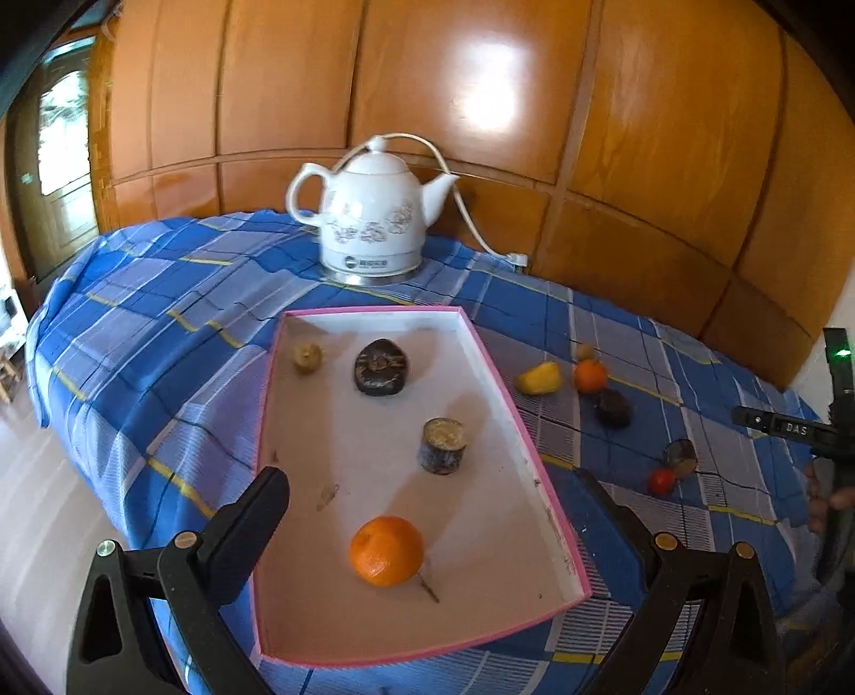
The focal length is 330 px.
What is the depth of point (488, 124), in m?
0.408
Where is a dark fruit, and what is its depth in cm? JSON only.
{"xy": [381, 368], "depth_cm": 26.7}
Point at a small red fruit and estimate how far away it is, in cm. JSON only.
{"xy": [661, 481], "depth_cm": 22.7}
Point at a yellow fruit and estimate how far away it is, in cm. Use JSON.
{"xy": [538, 377], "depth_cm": 29.7}
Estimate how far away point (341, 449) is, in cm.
23.3
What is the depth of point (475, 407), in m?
0.282
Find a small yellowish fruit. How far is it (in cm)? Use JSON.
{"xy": [308, 357], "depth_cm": 27.3}
